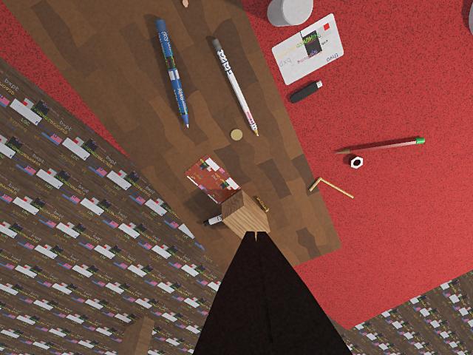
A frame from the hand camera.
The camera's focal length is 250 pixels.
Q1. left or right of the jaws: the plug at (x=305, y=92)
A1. Right for the plug at (x=305, y=92).

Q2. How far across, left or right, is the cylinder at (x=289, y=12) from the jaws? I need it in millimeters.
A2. About 49 millimeters to the right.

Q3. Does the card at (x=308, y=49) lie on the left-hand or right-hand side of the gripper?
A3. Right, I think.

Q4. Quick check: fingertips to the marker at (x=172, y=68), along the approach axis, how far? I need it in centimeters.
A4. Around 29.3 centimeters forward.

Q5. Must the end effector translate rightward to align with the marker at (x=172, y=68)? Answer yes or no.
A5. No

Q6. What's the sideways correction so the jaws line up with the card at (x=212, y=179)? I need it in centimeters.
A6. Probably 4.1 centimeters to the left.

